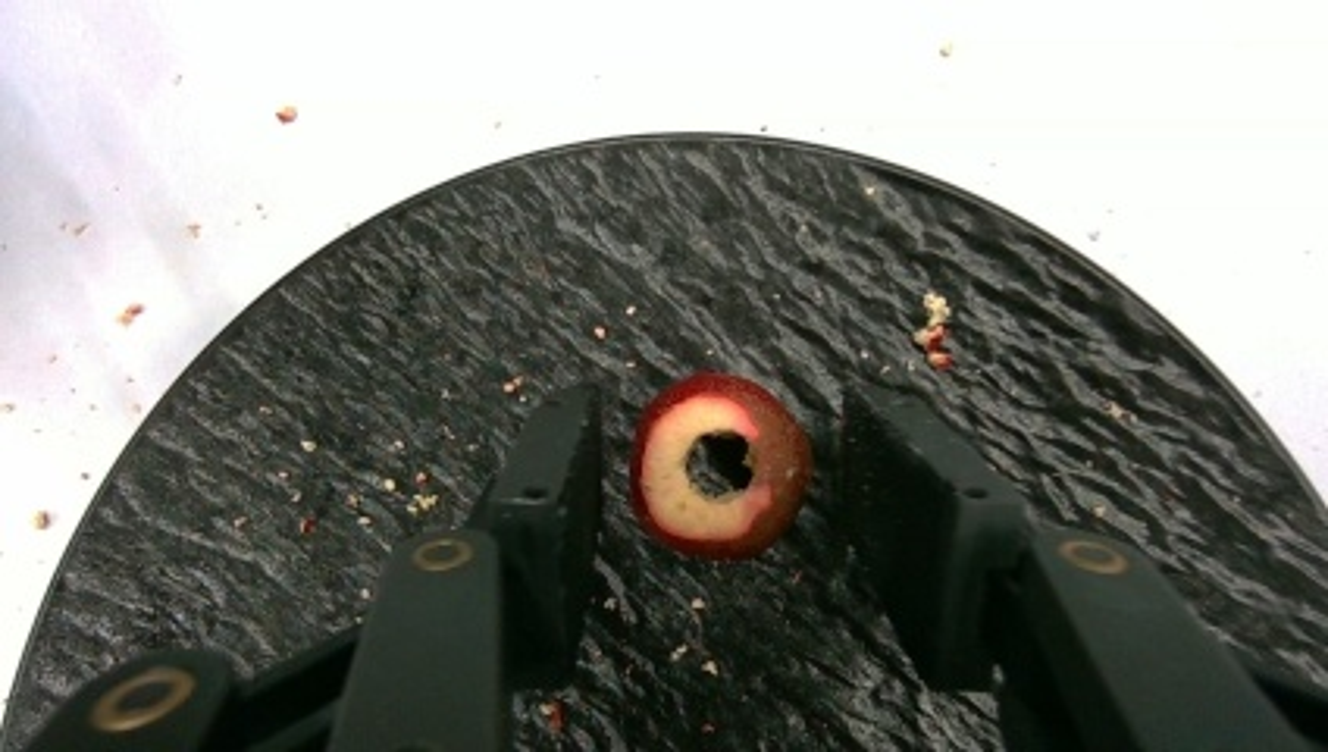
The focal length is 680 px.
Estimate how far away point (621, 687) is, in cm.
11.6
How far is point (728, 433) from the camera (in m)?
0.104
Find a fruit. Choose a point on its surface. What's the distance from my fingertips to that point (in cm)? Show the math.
Where the fingertips would meet: at (716, 414), depth ≈ 11.2 cm
Fruit: at (721, 452), depth ≈ 10.5 cm
Forward = object depth - fingertip depth = 10.5 - 11.2 = -0.7 cm
Right of the fingertips ≈ 0.0 cm
Down from the fingertips ≈ 0.6 cm
Distance = sqrt(forward^2 + right^2 + down^2) = sqrt((-0.7)^2 + 0.0^2 + 0.6^2) = 0.9 cm
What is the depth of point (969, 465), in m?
0.073
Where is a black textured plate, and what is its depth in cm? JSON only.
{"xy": [750, 255], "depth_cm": 12.0}
